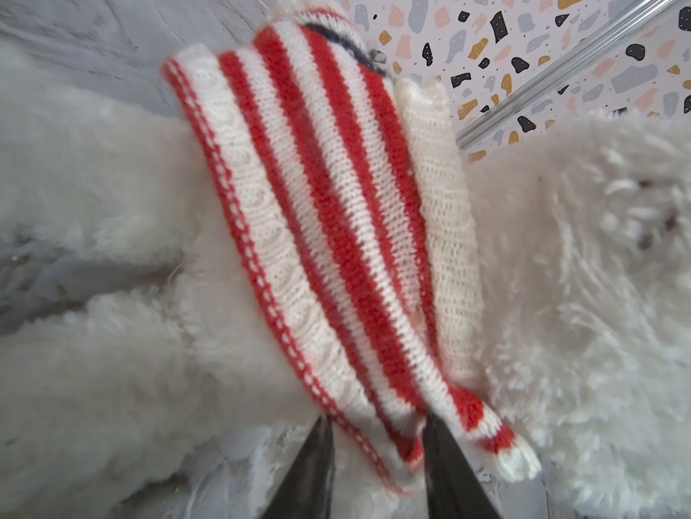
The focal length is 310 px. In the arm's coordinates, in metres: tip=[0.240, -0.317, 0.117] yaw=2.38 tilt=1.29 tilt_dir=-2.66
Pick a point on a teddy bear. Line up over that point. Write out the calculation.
Teddy bear: pixel (555, 293)
Spot straight below the gripper: (376, 436)
Gap right in the picture ≈ -0.002 m
Gap up in the picture ≈ 0.022 m
Picture right, in the arm's axes = (cos(yaw), sin(yaw)) = (cos(2.38), sin(2.38)) = (-0.724, 0.690)
Picture up, in the arm's axes = (-sin(yaw), cos(yaw)) = (-0.690, -0.724)
Move = gap right × picture right + gap up × picture up = -0.002 × (-0.724, 0.690) + 0.022 × (-0.690, -0.724) = (-0.014, -0.017) m
New position = tip + move = (0.240, -0.317) + (-0.014, -0.017) = (0.226, -0.334) m
Distance to move = √((-0.014)² + (-0.017)²) = 0.022 m
Already lined up (within 0.02 m)? 0.022 ≥ 0.02, so no
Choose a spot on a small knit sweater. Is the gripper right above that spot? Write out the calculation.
Small knit sweater: pixel (334, 160)
Spot straight below the gripper: (376, 436)
Gap right in the picture ≈ -0.047 m
Gap up in the picture ≈ 0.056 m
Picture right, in the arm's axes = (cos(yaw), sin(yaw)) = (cos(2.38), sin(2.38)) = (-0.724, 0.690)
Picture up, in the arm's axes = (-sin(yaw), cos(yaw)) = (-0.690, -0.724)
Move = gap right × picture right + gap up × picture up = -0.047 × (-0.724, 0.690) + 0.056 × (-0.690, -0.724) = (-0.005, -0.073) m
New position = tip + move = (0.240, -0.317) + (-0.005, -0.073) = (0.235, -0.390) m
Distance to move = √((-0.005)² + (-0.073)²) = 0.073 m
Lined up (within 0.02 m)? 0.073 ≥ 0.02, so no
